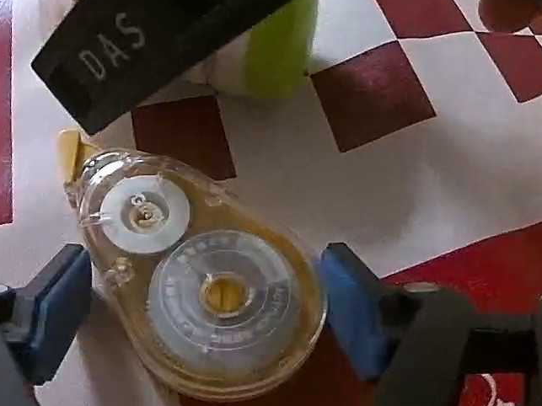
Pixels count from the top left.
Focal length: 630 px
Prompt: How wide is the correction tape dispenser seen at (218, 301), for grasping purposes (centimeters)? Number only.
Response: 4.4

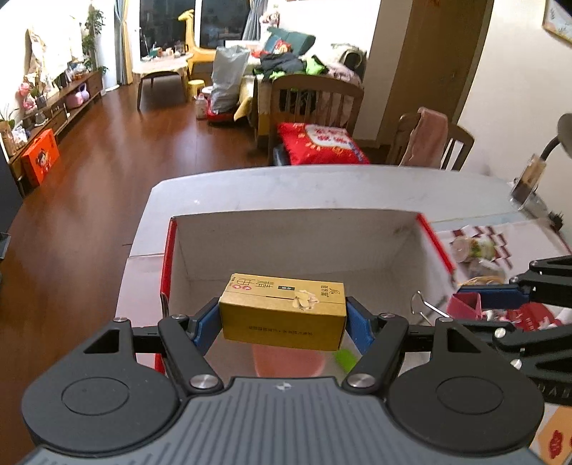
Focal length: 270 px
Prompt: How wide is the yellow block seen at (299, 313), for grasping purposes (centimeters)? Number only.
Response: 4.0

